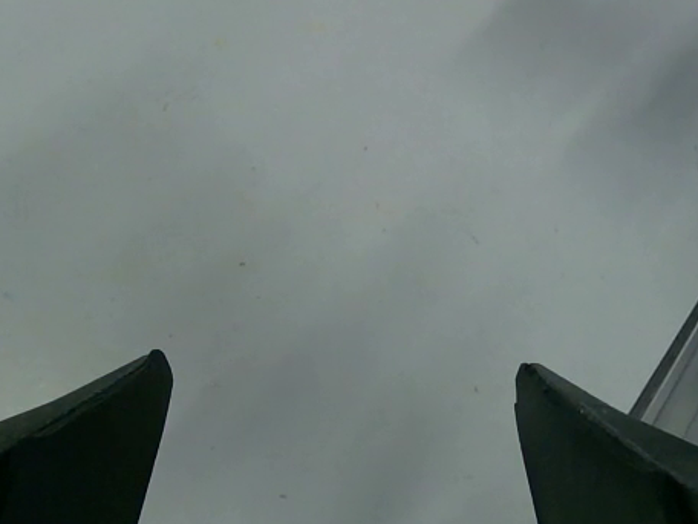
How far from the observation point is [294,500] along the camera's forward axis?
35.1 centimetres

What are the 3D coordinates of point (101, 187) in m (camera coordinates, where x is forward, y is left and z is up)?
(0.361, 0.146, 0.044)

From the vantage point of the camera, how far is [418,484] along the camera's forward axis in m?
0.379

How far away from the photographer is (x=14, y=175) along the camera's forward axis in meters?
0.347

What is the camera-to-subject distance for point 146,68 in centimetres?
39.0

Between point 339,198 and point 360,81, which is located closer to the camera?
point 339,198

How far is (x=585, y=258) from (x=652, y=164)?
12.5cm

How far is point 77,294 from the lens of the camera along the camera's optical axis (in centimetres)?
34.1

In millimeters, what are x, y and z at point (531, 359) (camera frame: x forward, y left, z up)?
(431, -134, -71)

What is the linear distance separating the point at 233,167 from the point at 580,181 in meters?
0.281

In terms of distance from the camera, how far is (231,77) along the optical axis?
1.339 feet

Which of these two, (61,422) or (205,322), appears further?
(205,322)

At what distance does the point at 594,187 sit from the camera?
0.493 m

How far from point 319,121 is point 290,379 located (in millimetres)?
178

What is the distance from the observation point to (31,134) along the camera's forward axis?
35.6cm

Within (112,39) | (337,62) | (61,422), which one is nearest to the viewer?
(61,422)

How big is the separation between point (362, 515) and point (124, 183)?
0.249 metres

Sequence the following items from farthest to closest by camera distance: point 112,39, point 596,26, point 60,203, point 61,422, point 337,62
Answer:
point 596,26
point 337,62
point 112,39
point 60,203
point 61,422

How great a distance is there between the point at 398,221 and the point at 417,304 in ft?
0.195

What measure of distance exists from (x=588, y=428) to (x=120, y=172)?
33.2cm

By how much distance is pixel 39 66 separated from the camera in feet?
1.207

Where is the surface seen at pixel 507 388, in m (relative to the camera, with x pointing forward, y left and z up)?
(0.418, -0.113, -0.090)
